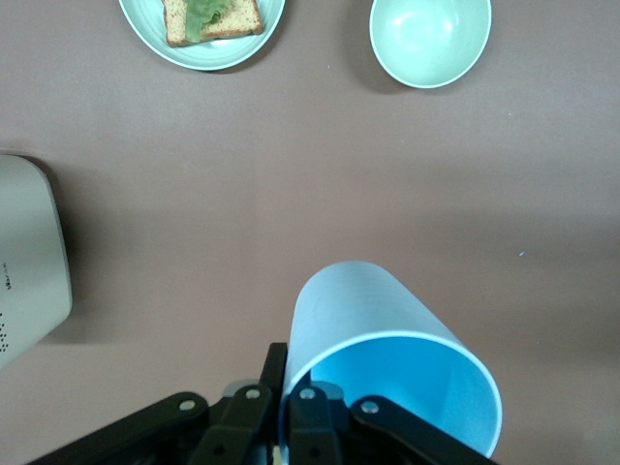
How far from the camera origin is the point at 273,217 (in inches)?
20.88

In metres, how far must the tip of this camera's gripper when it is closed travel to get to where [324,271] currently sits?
0.051

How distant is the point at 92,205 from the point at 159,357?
0.255 meters

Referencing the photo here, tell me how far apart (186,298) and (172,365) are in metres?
0.123

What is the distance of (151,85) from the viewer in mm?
479

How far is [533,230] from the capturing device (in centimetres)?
53.9

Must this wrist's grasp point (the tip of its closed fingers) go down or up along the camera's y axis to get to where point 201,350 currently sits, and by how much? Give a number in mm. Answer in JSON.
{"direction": "down", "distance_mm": 117}

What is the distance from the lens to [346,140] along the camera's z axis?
1.646ft

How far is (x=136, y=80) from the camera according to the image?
0.477m

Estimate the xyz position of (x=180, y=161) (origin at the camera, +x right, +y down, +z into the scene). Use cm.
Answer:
(-17.9, -10.2, 50.7)

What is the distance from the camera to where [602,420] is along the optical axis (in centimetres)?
63.8

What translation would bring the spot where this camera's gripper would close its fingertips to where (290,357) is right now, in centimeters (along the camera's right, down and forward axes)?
(0.1, -1.5, -1.9)

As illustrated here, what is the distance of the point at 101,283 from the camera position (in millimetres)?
556

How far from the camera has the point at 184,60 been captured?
45.7cm

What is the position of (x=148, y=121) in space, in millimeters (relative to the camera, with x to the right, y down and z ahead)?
(-217, -152, 492)

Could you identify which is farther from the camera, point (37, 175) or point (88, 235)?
point (88, 235)

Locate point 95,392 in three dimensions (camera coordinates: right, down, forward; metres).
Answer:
(-0.358, 0.257, 0.612)

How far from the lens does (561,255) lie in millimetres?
550

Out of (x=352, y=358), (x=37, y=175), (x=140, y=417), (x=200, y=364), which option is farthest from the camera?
(x=200, y=364)

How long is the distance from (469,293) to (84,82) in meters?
0.607

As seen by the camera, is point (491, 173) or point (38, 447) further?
point (38, 447)

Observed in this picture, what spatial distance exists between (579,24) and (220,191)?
0.504 metres

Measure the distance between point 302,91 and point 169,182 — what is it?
219 mm

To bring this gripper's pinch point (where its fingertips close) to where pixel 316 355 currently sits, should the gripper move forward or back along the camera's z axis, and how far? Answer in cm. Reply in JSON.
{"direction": "back", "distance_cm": 5.3}

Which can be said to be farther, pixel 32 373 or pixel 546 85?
pixel 32 373

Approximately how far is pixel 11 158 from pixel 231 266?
12.15 inches

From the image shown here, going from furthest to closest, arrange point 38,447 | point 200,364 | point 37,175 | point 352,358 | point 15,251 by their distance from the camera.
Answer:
1. point 38,447
2. point 200,364
3. point 37,175
4. point 15,251
5. point 352,358
